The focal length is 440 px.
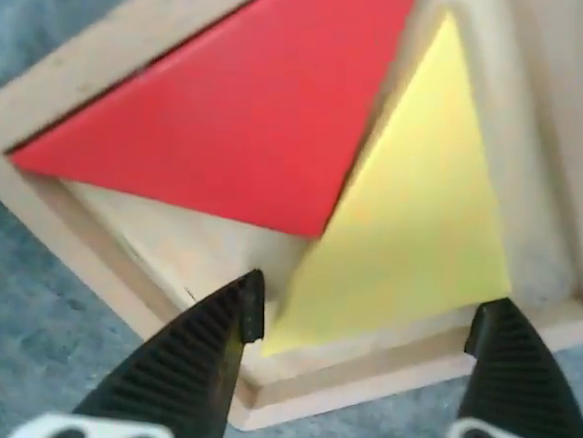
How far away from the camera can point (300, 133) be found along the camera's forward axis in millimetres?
102

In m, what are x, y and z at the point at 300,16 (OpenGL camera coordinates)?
(0.002, 0.041, -0.089)

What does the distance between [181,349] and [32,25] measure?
0.257 ft

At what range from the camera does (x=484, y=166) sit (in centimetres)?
10.7

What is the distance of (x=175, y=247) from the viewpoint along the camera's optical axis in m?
0.127

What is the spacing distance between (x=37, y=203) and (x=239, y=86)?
2.37 inches

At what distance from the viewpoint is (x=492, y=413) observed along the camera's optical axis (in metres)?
0.083

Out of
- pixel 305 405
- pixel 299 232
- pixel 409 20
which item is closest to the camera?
pixel 409 20

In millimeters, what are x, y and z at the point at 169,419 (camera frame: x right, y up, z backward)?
(-22, -36, -80)

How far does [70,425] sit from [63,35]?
80mm

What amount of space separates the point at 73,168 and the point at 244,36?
0.052m

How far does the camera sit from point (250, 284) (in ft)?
0.393

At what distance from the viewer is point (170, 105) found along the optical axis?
0.099m

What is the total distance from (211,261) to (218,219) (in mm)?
16

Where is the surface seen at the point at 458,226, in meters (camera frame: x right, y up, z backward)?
(0.043, -0.002, -0.116)

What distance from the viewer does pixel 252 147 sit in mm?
104

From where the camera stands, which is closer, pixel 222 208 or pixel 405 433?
pixel 222 208

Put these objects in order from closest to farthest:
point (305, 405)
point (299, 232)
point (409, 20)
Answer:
point (409, 20) < point (299, 232) < point (305, 405)

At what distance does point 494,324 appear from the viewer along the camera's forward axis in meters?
0.109

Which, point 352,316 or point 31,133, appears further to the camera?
point 352,316

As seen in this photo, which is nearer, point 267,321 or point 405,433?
point 267,321

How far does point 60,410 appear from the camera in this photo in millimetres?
172

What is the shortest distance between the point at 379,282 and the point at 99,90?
0.285 feet
